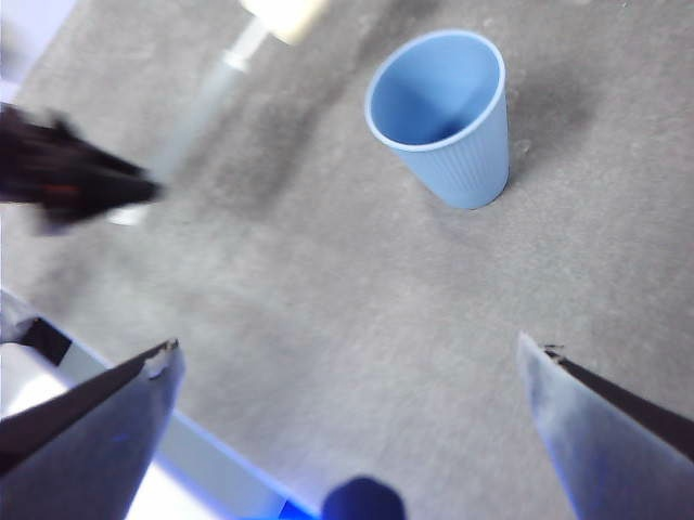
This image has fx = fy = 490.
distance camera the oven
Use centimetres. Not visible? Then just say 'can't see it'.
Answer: can't see it
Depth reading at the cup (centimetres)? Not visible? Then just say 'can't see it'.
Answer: 35.1 centimeters
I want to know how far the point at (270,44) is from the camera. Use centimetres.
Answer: 52.9 centimeters
